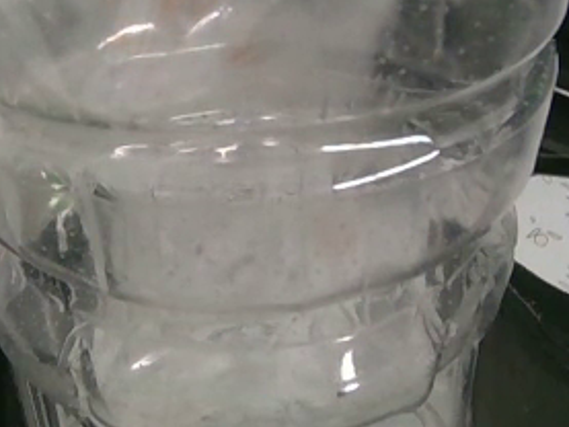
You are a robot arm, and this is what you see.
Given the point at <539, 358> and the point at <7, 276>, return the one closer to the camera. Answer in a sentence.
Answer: It's the point at <539, 358>.
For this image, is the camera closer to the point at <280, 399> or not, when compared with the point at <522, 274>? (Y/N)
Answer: Y
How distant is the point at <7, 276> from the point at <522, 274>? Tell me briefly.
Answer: Best guess: 3in.
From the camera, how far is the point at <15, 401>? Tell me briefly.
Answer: Roughly 4in from the viewpoint.
